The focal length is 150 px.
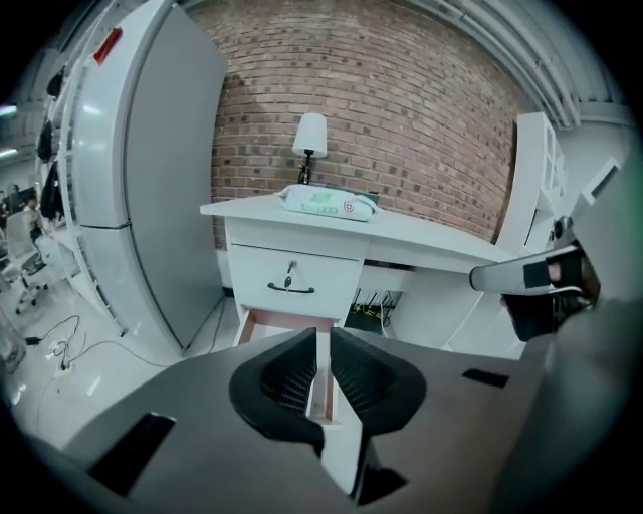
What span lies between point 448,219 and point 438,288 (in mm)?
583

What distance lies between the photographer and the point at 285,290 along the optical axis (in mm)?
362

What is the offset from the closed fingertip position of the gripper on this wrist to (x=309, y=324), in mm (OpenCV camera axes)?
(-52, 193, 394)

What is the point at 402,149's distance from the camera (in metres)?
0.718

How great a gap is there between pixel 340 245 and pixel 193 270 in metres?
0.819

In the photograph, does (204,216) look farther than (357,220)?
Yes

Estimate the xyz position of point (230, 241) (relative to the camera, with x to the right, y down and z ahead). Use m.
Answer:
(-0.221, -0.033, 0.331)

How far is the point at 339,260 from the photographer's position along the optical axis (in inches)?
13.72

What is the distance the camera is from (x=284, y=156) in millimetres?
728

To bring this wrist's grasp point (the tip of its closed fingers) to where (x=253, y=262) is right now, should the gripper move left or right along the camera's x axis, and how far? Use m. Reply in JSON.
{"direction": "left", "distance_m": 0.177}

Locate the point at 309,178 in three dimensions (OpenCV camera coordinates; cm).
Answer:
(-6.3, -38.6, 71.0)

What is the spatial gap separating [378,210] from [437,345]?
76.6 cm

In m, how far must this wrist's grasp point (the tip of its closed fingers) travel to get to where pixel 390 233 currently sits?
0.213

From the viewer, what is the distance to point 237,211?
0.802ft

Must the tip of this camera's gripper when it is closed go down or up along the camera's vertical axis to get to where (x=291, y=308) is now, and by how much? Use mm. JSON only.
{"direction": "down", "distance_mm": 99}

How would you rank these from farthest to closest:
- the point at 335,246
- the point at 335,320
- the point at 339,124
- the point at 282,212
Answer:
the point at 339,124 → the point at 335,320 → the point at 335,246 → the point at 282,212

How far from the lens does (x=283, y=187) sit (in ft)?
2.619

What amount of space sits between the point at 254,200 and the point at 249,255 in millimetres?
168

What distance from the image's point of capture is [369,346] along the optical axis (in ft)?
0.229

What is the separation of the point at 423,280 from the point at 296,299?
760mm

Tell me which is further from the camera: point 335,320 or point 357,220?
point 335,320

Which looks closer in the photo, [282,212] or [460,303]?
[282,212]

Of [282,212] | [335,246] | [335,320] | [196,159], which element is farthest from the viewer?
[196,159]

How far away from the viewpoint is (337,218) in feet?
0.896

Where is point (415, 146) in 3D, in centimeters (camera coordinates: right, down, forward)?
(55.5, -65.3, 70.5)

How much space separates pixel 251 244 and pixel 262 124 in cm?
77.4

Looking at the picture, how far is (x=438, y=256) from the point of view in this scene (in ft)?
1.171
